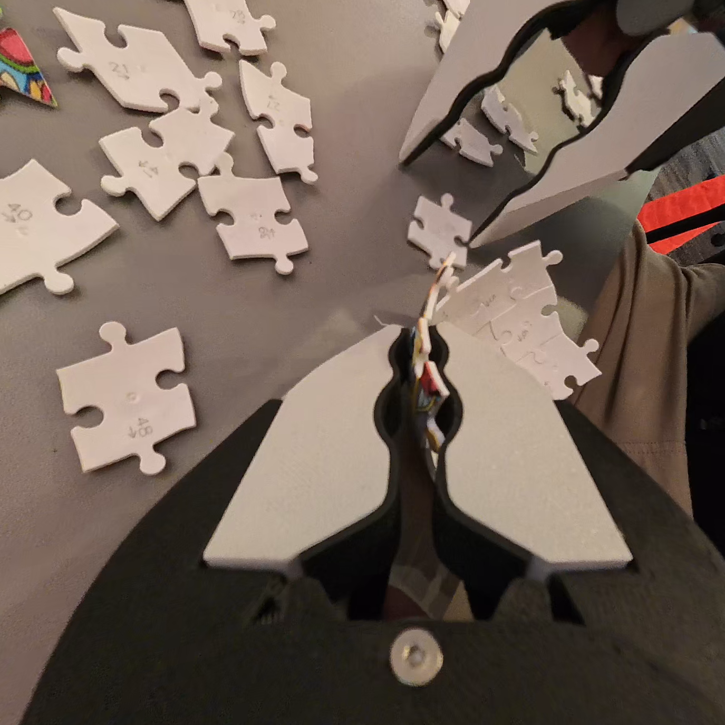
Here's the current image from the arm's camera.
**From the camera, how far is point (x=413, y=38)?**
Approximately 20.2cm.

**what depth is point (x=352, y=441) at**
Estimated at 8.5cm.

**Distance, point (x=718, y=70) to point (x=180, y=329)?**
About 18.5cm.

**Let me know the depth of point (x=423, y=473).**
I'd estimate 15.6cm.

**Please compute the straight-line distance between point (x=423, y=473) and point (x=413, y=38).**
Somewhere around 20.2cm.

**distance from camera to point (x=651, y=117)?**
The depth is 13.2cm.

**Could you estimate how far point (x=180, y=329) is from the camera?**
Point (x=180, y=329) sits about 13.1cm away.

